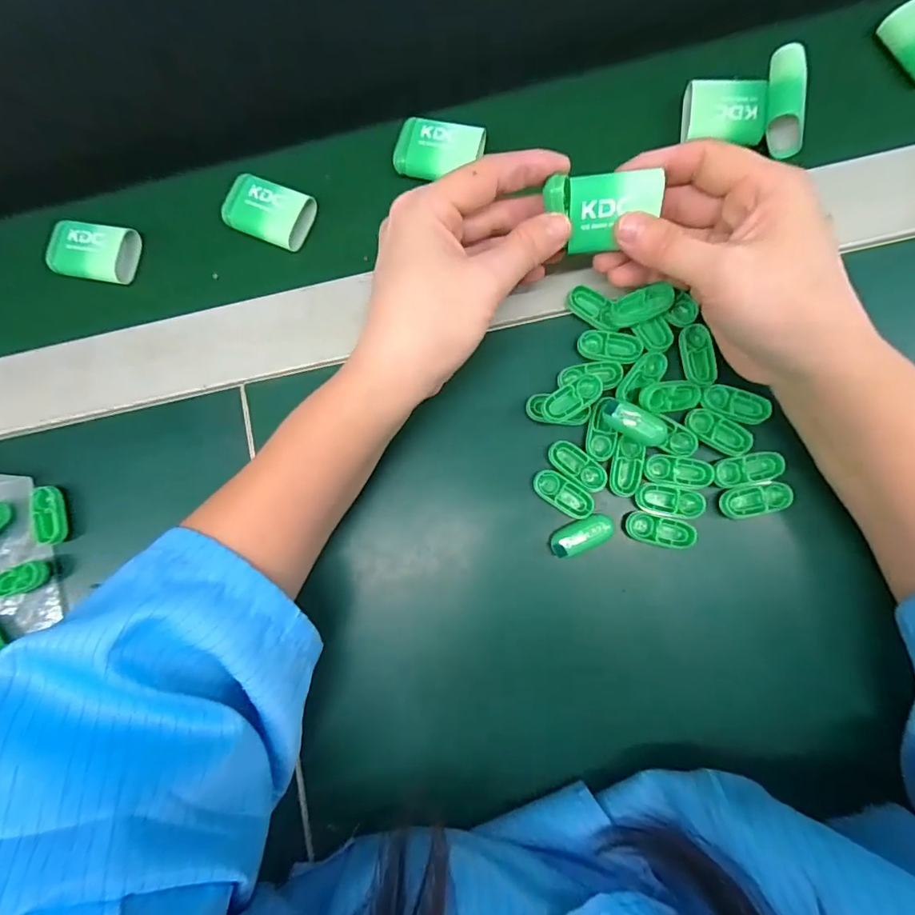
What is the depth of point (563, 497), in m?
0.255
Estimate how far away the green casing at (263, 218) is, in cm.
29.9
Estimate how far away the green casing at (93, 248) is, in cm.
30.8
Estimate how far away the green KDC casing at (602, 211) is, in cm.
23.1
